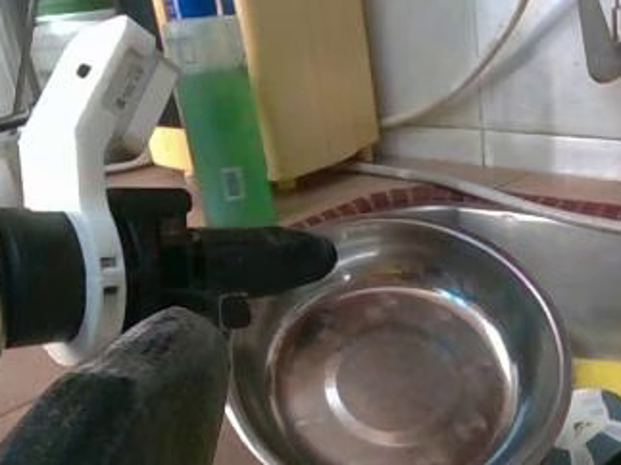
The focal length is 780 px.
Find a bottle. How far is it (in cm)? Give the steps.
Location: (206, 48)
Edges: (179, 107), (252, 92)
Size in the image = √((252 − 179)² + (107 − 92)²) = 75 px
Actual size ≈ 5.8 cm
Depth = focal length × actual size ÷ size in the image = 780 × 5.8 ÷ 75 = 60.3 cm
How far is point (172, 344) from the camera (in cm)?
8.4
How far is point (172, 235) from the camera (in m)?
0.276
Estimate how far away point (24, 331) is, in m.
0.241
